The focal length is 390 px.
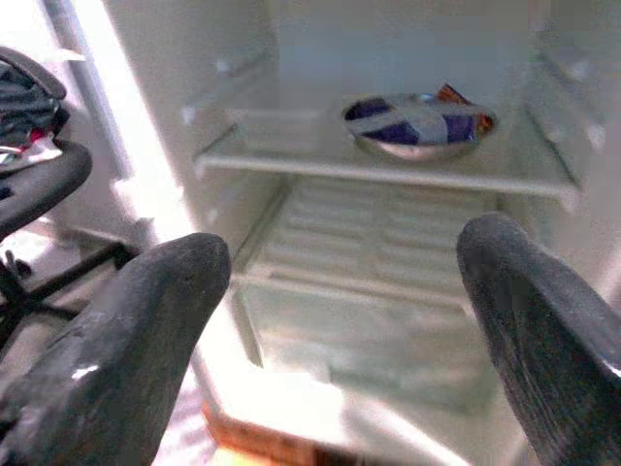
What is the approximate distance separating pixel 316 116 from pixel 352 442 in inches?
17.77

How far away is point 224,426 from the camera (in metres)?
0.684

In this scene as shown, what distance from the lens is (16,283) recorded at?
1001 millimetres

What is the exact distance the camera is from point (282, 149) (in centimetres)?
42.1

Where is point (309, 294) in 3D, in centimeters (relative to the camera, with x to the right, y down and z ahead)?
(-0.1, 8.2, 49.8)

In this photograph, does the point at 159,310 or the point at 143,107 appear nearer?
the point at 159,310

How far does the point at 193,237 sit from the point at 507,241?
7.0cm

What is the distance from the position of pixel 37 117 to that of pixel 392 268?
829 millimetres

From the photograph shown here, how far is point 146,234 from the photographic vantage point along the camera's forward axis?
0.387m

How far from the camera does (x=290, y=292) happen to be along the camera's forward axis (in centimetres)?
50.9

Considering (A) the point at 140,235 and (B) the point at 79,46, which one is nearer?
(B) the point at 79,46

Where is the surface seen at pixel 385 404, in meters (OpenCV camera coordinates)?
(0.115, 0.263, 0.593)

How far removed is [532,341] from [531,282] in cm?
1.0

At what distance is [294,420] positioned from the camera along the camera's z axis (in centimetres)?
58.9

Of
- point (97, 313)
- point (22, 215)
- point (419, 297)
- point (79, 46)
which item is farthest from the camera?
point (22, 215)

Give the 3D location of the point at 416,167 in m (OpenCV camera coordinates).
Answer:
(0.101, -0.059, 0.372)

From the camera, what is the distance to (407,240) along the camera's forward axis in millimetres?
529

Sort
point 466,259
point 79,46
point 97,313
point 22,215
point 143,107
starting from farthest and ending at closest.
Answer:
point 22,215
point 143,107
point 79,46
point 466,259
point 97,313

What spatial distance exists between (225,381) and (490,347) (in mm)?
559

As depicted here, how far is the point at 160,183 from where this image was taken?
1.264ft

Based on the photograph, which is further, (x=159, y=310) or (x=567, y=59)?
(x=567, y=59)

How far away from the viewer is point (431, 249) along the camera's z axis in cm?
51.2

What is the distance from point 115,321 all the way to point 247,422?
2.000ft
